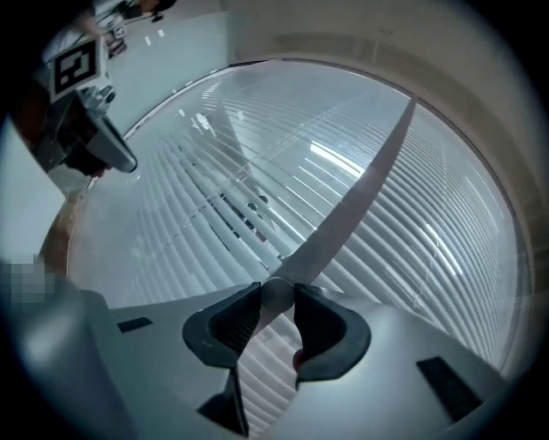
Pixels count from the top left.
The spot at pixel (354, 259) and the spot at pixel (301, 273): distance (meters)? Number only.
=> 0.060
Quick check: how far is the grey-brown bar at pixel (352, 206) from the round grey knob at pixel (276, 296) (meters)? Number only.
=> 0.128
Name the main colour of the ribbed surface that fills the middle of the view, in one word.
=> White
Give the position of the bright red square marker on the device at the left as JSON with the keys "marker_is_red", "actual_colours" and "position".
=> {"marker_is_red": false, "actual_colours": "black and white", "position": "upper left"}
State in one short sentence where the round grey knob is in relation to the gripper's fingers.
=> The round grey knob is between the tips of the two black gripper fingers.
